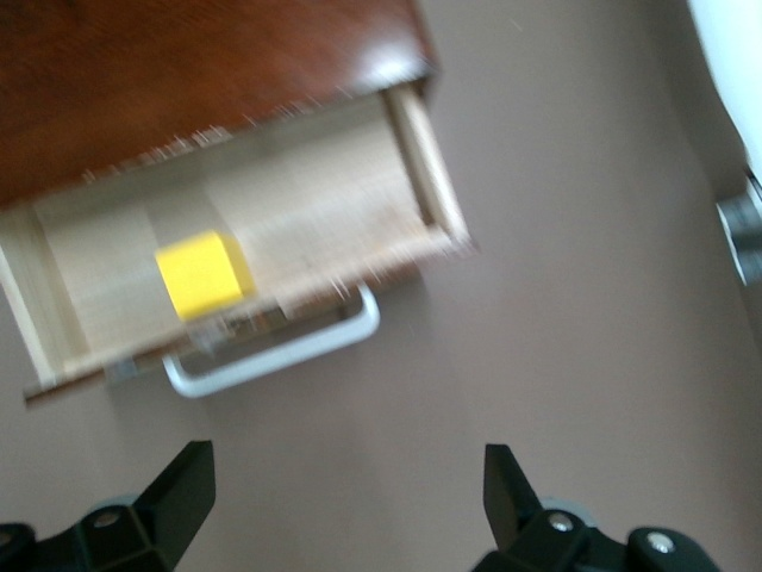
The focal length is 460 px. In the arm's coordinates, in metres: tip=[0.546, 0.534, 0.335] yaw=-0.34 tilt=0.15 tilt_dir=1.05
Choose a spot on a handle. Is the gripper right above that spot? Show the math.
Handle: at (274, 358)
Going straight down, the gripper lands at: (363, 351)
Error right in the picture ≈ -0.064 m
Error up in the picture ≈ 0.013 m
Picture right, in the arm's axes = (cos(yaw), sin(yaw)) = (cos(-0.34), sin(-0.34)) = (0.943, -0.333)
Picture up, in the arm's axes = (-sin(yaw), cos(yaw)) = (0.333, 0.943)
Move = error right × picture right + error up × picture up = -0.064 × (0.943, -0.333) + 0.013 × (0.333, 0.943) = (-0.056, 0.034) m
Goal = tip + move = (0.546, 0.534) + (-0.056, 0.034) = (0.490, 0.568) m
Distance to move = √((-0.056)² + 0.034²) = 0.066 m
Lined up (within 0.02 m)? 0.066 ≥ 0.02, so no
